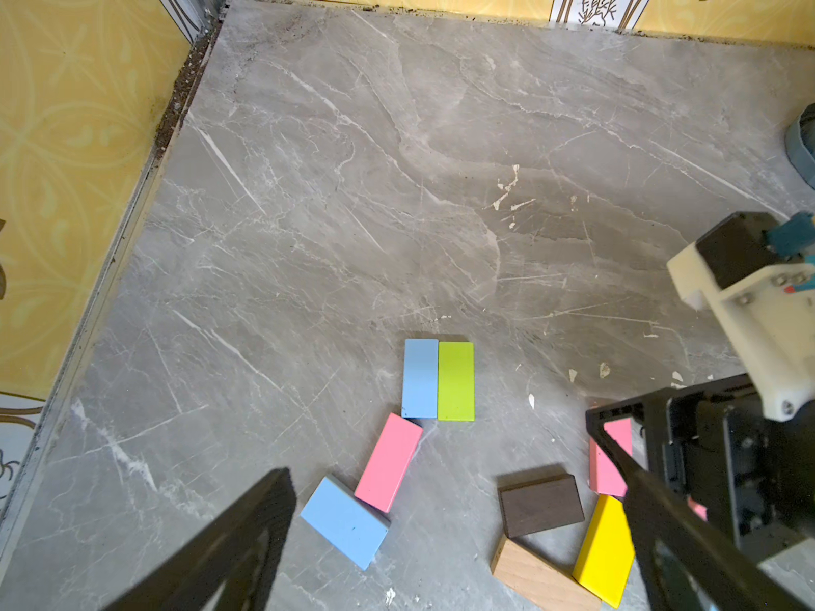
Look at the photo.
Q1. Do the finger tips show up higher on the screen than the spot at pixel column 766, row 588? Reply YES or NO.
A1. YES.

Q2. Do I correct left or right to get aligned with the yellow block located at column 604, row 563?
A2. Hmm, right.

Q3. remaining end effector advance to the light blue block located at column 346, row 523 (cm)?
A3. 8.9 cm in the pointing direction.

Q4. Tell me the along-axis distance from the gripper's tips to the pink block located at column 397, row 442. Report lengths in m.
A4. Around 0.127 m forward.

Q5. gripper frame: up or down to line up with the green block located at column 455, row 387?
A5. The gripper should go down.

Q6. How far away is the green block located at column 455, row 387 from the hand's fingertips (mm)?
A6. roughly 188 mm

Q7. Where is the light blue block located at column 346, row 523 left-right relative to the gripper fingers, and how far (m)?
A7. Around 0.077 m left.

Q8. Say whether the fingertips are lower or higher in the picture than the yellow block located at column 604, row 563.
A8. The fingertips are higher in the picture.

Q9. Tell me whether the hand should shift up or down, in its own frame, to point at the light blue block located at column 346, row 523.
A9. Go down.

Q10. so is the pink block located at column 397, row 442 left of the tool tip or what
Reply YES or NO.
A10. YES

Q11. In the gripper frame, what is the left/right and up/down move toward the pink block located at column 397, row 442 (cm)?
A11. It's 4.3 cm left and 12.7 cm down in the gripper's frame.

